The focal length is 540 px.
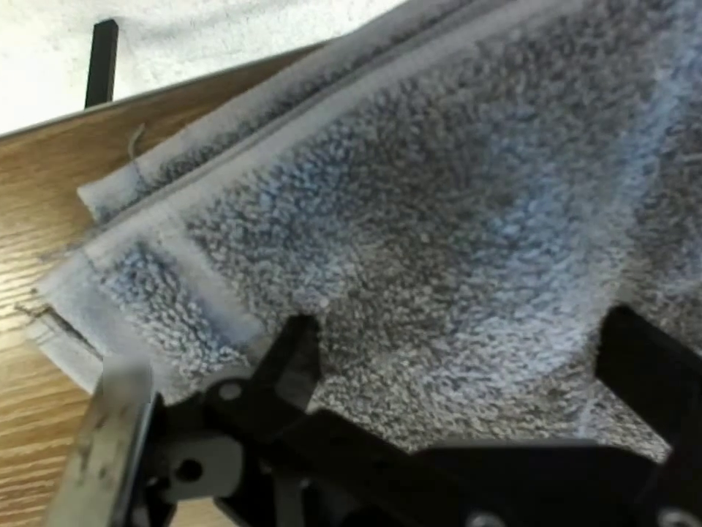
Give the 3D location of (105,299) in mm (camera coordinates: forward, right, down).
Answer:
(145, -65, 10)

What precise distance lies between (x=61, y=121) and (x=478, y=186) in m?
0.105

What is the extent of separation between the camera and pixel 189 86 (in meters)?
0.129

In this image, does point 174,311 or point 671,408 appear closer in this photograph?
point 671,408

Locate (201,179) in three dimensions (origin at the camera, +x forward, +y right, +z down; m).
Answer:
(0.134, -0.037, -0.021)

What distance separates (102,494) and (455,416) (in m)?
0.106

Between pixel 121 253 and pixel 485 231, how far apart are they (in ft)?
0.309

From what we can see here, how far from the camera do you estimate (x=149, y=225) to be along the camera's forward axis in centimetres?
13.7

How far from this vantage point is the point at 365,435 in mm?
88

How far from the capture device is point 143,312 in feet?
0.477

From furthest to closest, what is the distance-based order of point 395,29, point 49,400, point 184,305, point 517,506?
point 49,400 > point 184,305 > point 395,29 > point 517,506

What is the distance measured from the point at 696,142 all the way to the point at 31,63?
876 mm

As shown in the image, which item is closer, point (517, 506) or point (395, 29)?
point (517, 506)

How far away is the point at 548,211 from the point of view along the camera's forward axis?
136 mm

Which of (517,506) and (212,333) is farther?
(212,333)

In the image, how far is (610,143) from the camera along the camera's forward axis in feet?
0.427

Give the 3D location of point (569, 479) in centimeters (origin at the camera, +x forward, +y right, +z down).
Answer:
(8.6, 3.5, 3.5)

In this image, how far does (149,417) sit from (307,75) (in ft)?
0.268

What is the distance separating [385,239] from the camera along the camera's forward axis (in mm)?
140

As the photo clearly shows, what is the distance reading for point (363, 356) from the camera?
0.505ft

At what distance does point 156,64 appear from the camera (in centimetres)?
77.3

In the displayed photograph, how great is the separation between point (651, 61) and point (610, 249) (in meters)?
0.047

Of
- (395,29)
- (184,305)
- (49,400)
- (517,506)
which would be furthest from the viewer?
(49,400)
